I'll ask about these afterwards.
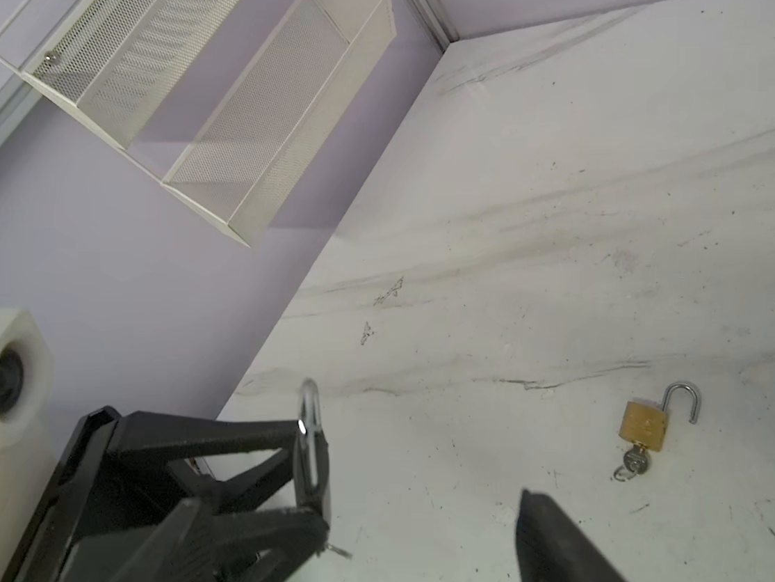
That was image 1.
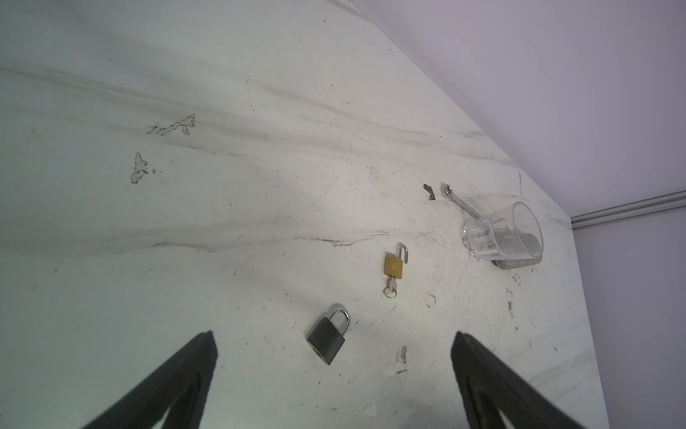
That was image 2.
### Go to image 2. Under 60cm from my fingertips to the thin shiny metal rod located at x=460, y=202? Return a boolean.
true

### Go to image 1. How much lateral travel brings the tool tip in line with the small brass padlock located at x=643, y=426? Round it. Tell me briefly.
20cm to the right.

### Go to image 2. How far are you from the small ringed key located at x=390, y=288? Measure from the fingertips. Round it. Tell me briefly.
Approximately 23cm.

